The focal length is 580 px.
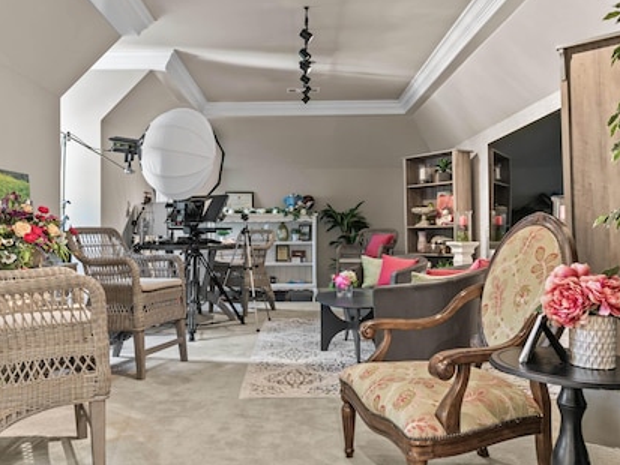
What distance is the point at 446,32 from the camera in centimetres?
491

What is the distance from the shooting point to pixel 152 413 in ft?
9.55

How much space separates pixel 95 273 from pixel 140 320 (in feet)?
1.52

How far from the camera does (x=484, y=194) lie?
6.20 meters

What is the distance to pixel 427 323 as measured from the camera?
7.17 feet

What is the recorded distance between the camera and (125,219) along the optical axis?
6.56m

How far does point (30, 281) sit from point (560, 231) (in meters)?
1.82

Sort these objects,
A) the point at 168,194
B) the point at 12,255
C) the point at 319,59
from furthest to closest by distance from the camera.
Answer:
1. the point at 319,59
2. the point at 168,194
3. the point at 12,255

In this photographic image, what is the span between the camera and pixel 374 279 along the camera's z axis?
4.89 metres

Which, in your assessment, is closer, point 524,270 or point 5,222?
point 524,270

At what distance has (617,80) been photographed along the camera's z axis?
2441mm

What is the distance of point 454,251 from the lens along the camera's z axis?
616 centimetres

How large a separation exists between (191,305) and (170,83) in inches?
90.5

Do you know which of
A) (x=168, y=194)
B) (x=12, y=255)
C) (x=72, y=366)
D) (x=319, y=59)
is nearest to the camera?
(x=72, y=366)

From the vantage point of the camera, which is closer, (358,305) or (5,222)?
(5,222)

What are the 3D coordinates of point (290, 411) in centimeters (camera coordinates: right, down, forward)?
(-10, 90, 295)

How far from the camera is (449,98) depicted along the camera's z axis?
6.19m

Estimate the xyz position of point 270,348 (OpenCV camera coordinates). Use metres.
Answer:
(-0.30, 0.89, 4.50)

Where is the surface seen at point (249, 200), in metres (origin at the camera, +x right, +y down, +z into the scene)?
(-0.88, -0.47, 8.46)

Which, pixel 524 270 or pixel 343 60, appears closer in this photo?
pixel 524 270

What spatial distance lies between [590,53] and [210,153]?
8.39 feet

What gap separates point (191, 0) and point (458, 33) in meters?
2.18

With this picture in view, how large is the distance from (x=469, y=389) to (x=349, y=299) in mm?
2108
